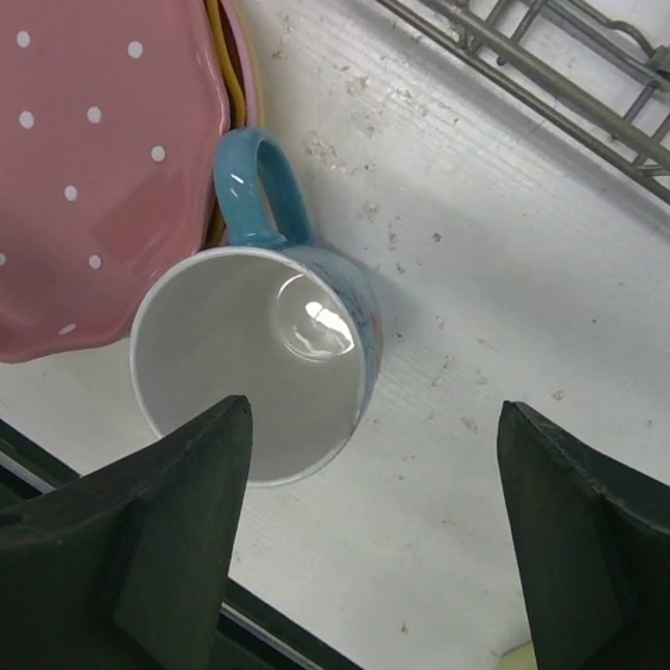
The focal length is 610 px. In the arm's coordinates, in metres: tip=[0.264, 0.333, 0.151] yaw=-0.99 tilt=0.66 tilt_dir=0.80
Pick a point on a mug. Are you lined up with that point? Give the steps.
Mug: pixel (256, 327)
Going straight down, the gripper lands at: (426, 303)
Gap right in the picture ≈ -0.077 m
Gap up in the picture ≈ -0.009 m
Picture right, in the arm's axes = (cos(yaw), sin(yaw)) = (cos(-0.99), sin(-0.99)) = (0.549, -0.836)
Picture up, in the arm's axes = (-sin(yaw), cos(yaw)) = (0.836, 0.549)
Move = gap right × picture right + gap up × picture up = -0.077 × (0.549, -0.836) + (-0.009) × (0.836, 0.549) = (-0.050, 0.059) m
New position = tip + move = (0.264, 0.333) + (-0.050, 0.059) = (0.214, 0.392) m
Length of the move = √((-0.050)² + 0.059²) = 0.077 m
Lined up (within 0.02 m)? 0.077 ≥ 0.02, so no
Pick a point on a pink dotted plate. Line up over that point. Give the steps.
Pink dotted plate: pixel (13, 122)
Going straight down, the gripper lands at: (426, 303)
Gap right in the picture ≈ -0.168 m
Gap up in the picture ≈ 0.079 m
Picture right, in the arm's axes = (cos(yaw), sin(yaw)) = (cos(-0.99), sin(-0.99)) = (0.549, -0.836)
Picture up, in the arm's axes = (-sin(yaw), cos(yaw)) = (0.836, 0.549)
Move = gap right × picture right + gap up × picture up = -0.168 × (0.549, -0.836) + 0.079 × (0.836, 0.549) = (-0.026, 0.184) m
New position = tip + move = (0.264, 0.333) + (-0.026, 0.184) = (0.238, 0.517) m
Length of the move = √((-0.026)² + 0.184²) = 0.186 m
Lined up before moving (within 0.02 m)? 0.186 ≥ 0.02, so no
